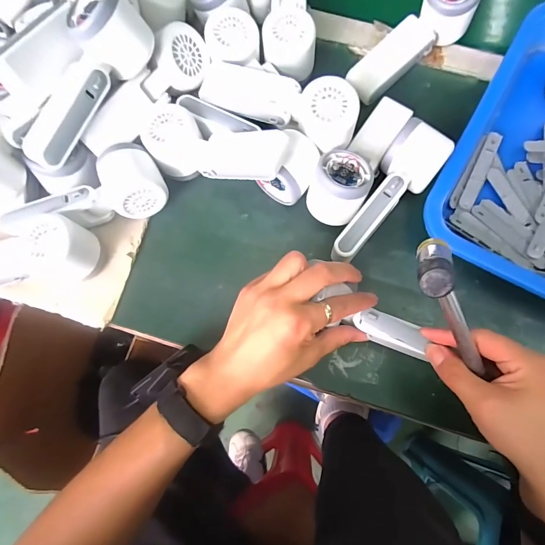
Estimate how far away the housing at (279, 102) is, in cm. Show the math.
Edges: (211, 63), (355, 126)
Actual span ~ 16.1 cm
Span in pixels = sqrt((355 - 211)**2 + (126 - 63)**2) = 157 px
Focal length ~ 330 px
Distance from the camera = focal length * actual span / span in pixels = 330 * 16.1 / 157 = 33.8 cm
